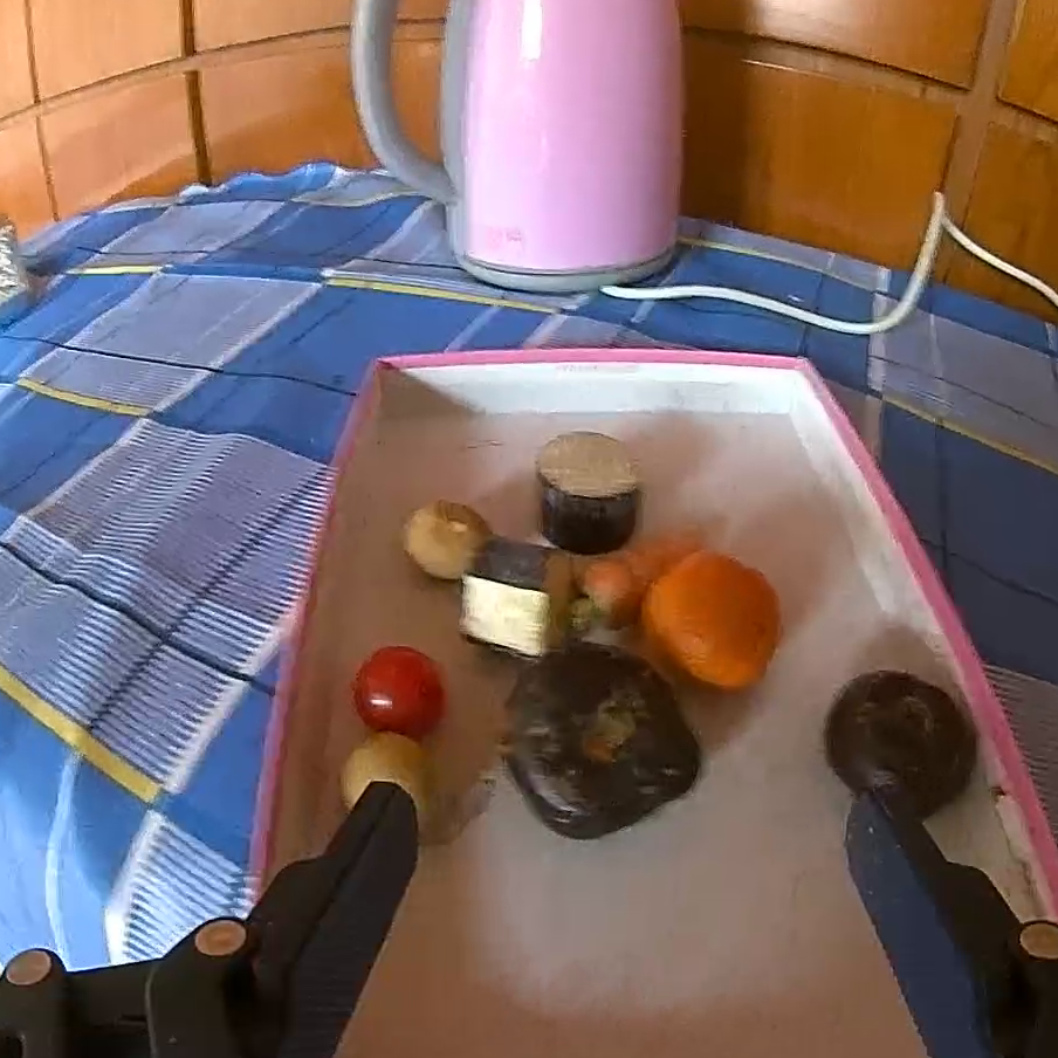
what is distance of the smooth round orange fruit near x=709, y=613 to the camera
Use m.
0.188 m
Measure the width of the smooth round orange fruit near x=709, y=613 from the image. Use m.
0.037 m
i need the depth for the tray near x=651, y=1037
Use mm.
144 mm
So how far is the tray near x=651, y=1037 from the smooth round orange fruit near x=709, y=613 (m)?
0.108 m
